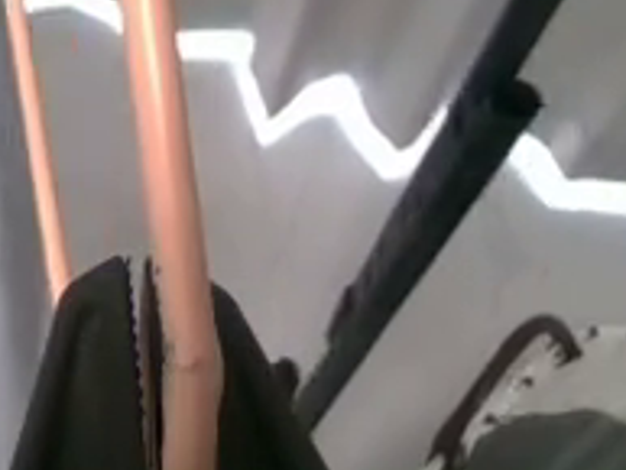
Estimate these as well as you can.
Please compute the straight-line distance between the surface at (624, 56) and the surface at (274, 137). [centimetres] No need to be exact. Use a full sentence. Taking depth into account, the surface at (624, 56) and the surface at (274, 137) are 42 centimetres apart.
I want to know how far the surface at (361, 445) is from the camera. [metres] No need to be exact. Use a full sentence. The surface at (361, 445) sits 1.25 metres from the camera.
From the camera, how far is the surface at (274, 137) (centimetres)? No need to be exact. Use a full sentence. The range from the camera to the surface at (274, 137) is 144 centimetres.
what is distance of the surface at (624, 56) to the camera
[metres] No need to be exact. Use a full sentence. From the lens, the surface at (624, 56) is about 1.33 metres away.
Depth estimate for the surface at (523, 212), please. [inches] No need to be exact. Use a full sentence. In this image, the depth of the surface at (523, 212) is roughly 58 inches.
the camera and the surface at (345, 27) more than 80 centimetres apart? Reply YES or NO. YES
